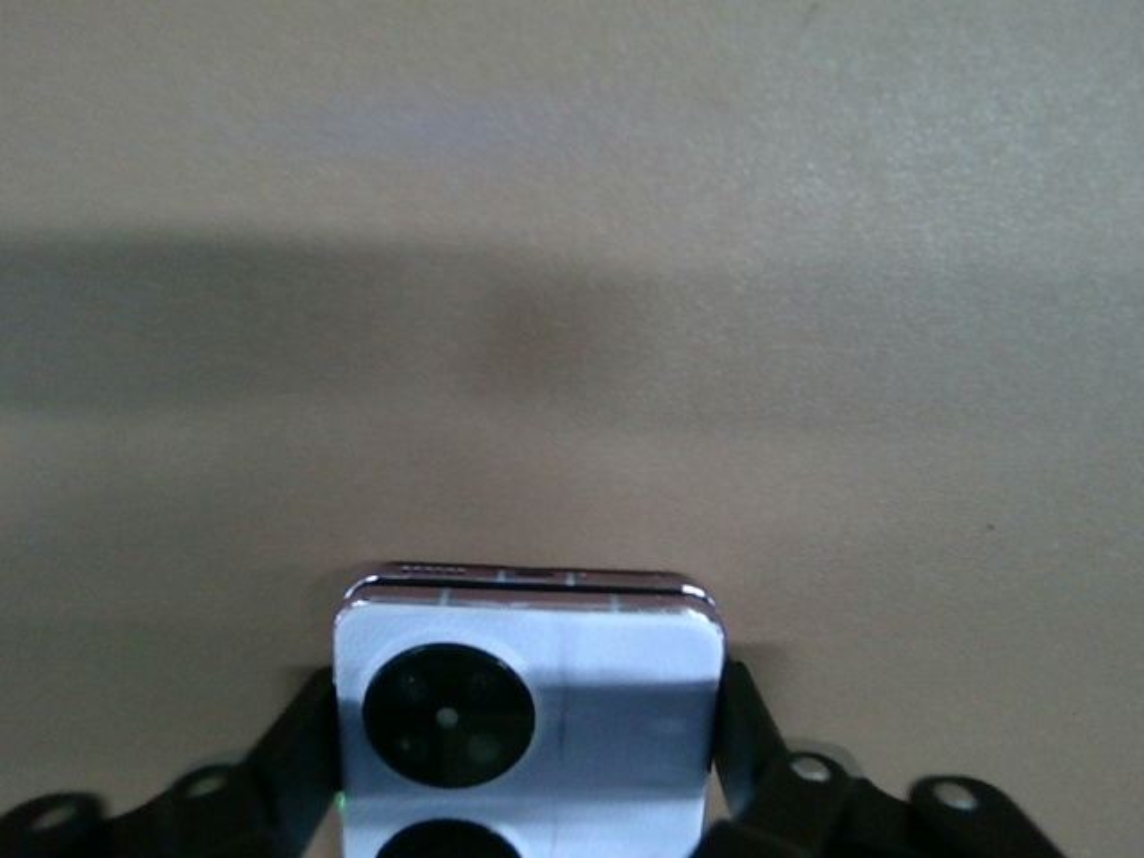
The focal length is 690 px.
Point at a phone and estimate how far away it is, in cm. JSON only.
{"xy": [526, 710], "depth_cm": 13.2}
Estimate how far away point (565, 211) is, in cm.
12.3
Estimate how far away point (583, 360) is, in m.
0.130
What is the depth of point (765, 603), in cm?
14.4
